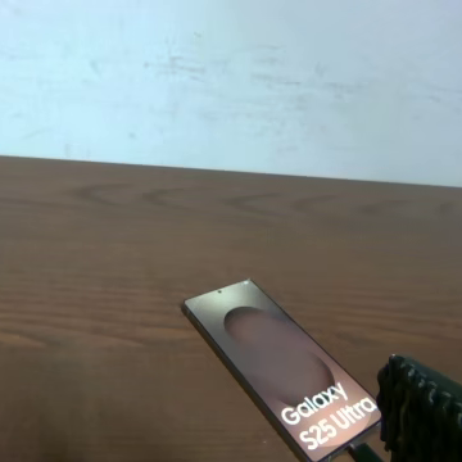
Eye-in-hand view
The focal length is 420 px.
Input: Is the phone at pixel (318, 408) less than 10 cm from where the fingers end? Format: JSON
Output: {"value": false}
